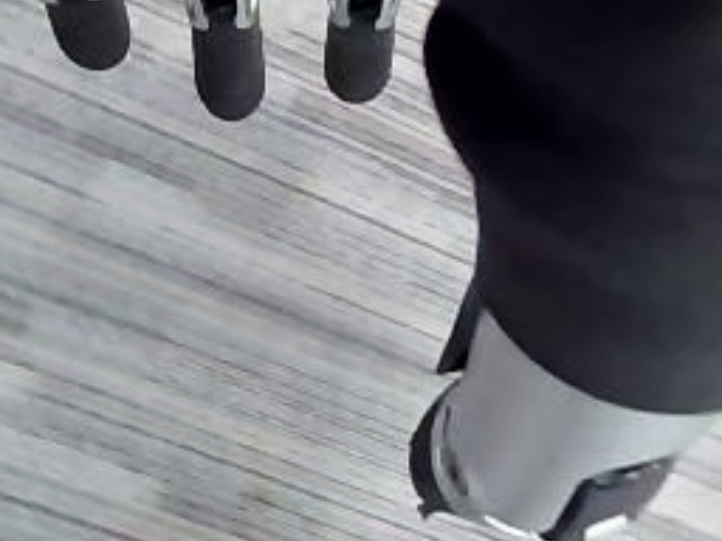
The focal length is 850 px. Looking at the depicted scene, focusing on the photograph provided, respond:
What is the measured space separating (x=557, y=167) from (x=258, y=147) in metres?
0.53

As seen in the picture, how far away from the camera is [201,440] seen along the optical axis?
22.58 inches

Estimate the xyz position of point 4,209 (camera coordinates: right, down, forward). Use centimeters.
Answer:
(-22.8, -3.9, 53.5)

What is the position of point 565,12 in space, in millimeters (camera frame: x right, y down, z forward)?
(15, -18, 60)

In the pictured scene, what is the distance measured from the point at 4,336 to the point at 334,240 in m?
0.23

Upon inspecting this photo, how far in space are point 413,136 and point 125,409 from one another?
27.5cm

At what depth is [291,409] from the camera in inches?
23.21

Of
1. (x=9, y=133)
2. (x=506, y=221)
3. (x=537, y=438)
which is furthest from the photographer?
(x=9, y=133)

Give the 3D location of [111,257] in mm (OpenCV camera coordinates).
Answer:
(-164, -9, 554)

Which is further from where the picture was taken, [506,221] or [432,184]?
[432,184]

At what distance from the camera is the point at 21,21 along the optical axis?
1.770ft

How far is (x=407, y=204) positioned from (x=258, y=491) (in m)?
0.22

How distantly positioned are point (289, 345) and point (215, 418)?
69 millimetres

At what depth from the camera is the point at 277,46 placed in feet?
1.95

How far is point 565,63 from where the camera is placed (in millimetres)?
63

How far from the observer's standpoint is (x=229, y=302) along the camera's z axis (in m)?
0.58

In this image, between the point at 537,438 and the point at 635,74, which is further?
the point at 537,438

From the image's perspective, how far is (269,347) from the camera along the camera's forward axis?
584mm

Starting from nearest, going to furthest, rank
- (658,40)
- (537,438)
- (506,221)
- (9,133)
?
(658,40) → (506,221) → (537,438) → (9,133)

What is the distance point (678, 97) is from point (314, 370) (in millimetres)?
540

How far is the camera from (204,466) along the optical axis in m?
0.57

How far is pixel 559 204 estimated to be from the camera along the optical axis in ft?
0.24

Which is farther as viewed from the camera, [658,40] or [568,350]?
[568,350]
